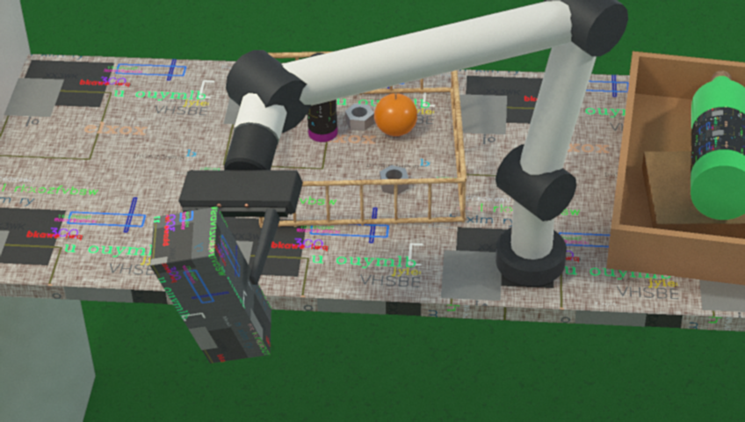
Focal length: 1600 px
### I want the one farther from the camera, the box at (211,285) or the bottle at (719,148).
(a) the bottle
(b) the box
(a) the bottle

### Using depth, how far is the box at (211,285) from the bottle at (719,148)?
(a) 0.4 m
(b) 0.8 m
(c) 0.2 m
(b) 0.8 m

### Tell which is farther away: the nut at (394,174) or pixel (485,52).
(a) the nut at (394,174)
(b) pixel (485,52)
(a) the nut at (394,174)

